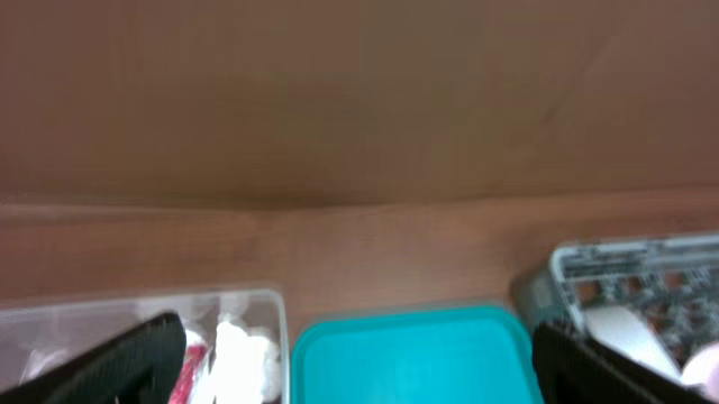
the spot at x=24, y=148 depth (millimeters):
427
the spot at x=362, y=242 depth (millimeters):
552
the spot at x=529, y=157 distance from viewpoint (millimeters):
524
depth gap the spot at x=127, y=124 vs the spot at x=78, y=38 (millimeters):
87
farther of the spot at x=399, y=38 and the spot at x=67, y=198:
spot at x=67, y=198
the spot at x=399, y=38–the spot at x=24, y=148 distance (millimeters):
451
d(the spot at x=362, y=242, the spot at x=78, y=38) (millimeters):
400
